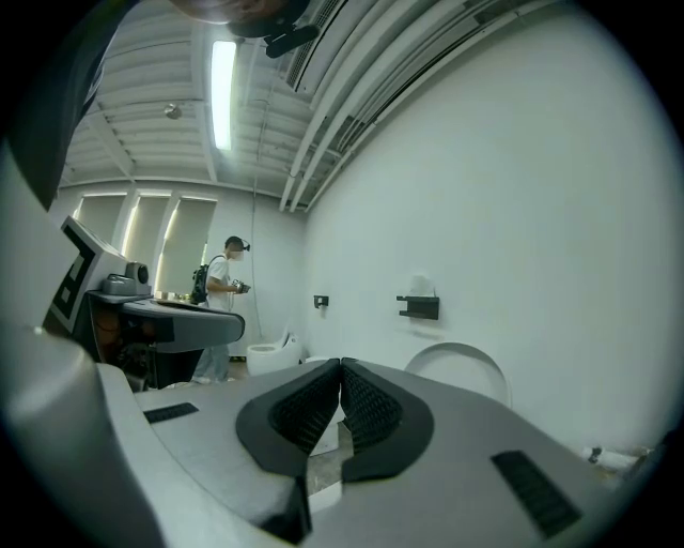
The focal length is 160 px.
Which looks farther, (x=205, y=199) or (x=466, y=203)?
(x=205, y=199)

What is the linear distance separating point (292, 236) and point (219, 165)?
1.74m

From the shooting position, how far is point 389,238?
38.55 inches

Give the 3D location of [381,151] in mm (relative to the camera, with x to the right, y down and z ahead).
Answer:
(339, -1035, 1153)

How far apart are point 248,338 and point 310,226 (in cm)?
206.5

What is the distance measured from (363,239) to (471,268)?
81.6cm

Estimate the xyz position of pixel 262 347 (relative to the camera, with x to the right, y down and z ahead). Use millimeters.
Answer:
(-989, 922, 1825)

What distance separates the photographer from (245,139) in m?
1.59

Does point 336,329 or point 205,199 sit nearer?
point 336,329

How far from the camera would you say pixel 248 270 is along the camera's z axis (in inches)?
93.83

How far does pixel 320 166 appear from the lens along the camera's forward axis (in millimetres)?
2155

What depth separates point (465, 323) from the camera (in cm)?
51.9

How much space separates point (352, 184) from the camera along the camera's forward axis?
5.073 ft

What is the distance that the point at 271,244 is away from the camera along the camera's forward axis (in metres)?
2.64

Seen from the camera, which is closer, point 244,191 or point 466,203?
point 466,203

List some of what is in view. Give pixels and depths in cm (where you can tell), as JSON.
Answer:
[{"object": "person", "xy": [221, 288]}, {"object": "raised lid", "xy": [462, 370], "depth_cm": 35.2}]

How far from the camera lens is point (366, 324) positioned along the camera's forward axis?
107.6 centimetres

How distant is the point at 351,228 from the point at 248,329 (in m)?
2.10
